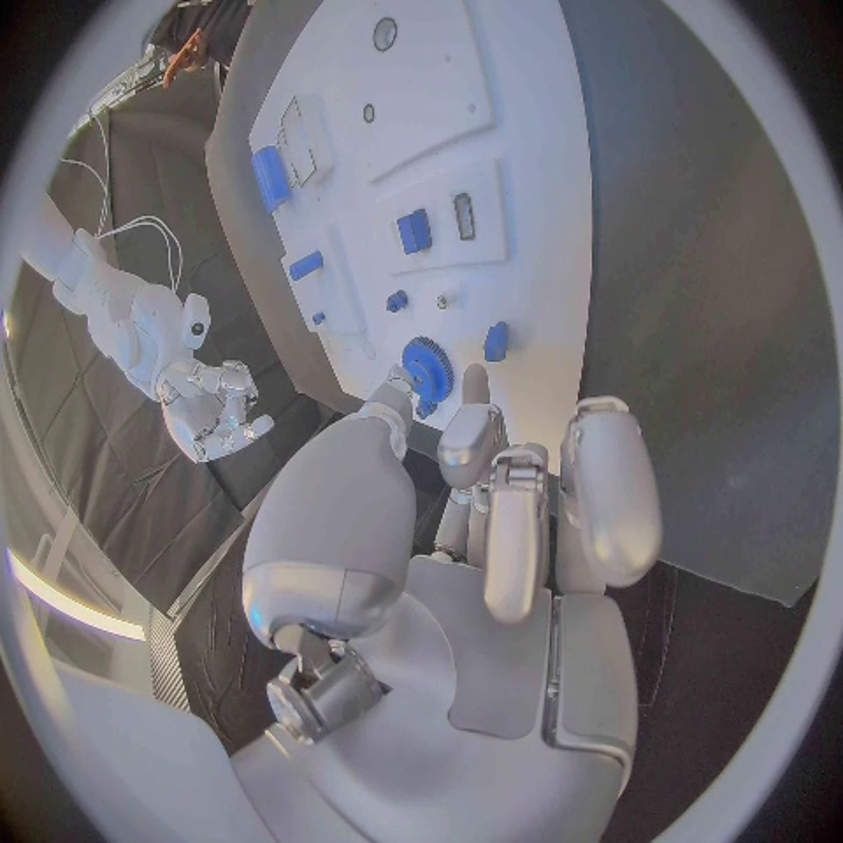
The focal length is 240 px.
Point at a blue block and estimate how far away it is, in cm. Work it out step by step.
Location: (413, 229)
Endpoints: (411, 215), (419, 249)
Size in the image = sqrt((419 - 411)**2 + (249 - 215)**2) = 35 px
True size ~ 2.0 cm
Depth = focal length * true size / size in the image = 240 * 2.0 / 35 = 13.7 cm
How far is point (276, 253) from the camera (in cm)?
31.8
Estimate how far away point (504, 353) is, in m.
0.167
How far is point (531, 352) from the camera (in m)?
0.163
